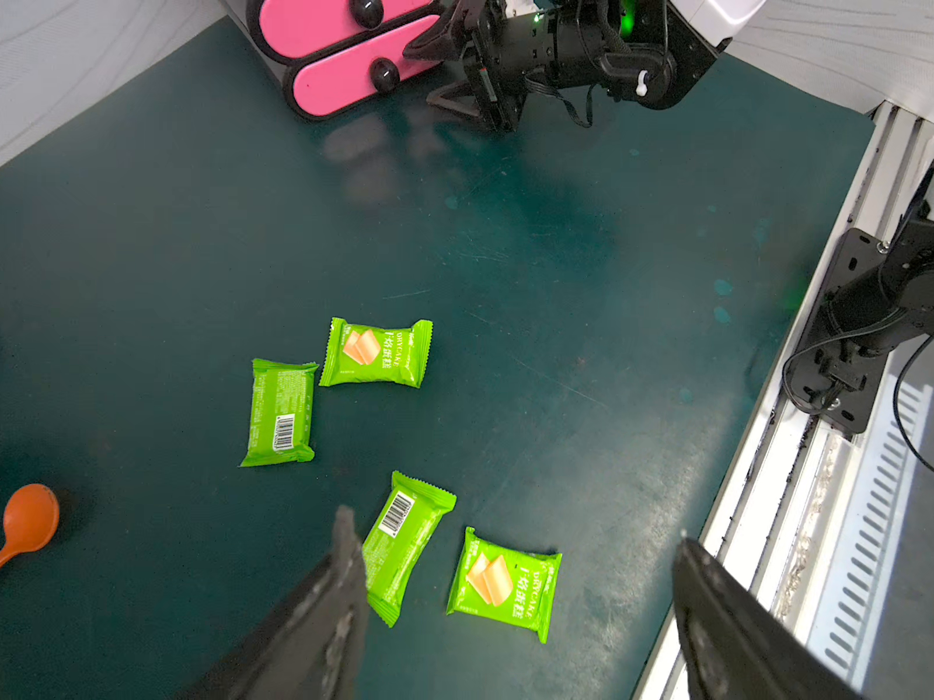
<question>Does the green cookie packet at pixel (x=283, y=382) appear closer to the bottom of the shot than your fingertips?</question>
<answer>No.</answer>
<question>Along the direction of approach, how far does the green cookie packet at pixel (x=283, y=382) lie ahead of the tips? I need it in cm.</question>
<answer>Looks like 20.2 cm.</answer>
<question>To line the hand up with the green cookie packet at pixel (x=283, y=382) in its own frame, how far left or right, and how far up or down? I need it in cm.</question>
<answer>The alignment correction needed for the green cookie packet at pixel (x=283, y=382) in the end effector's frame is 18.8 cm left and 8.3 cm down.</answer>
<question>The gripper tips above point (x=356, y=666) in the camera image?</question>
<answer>Yes.</answer>
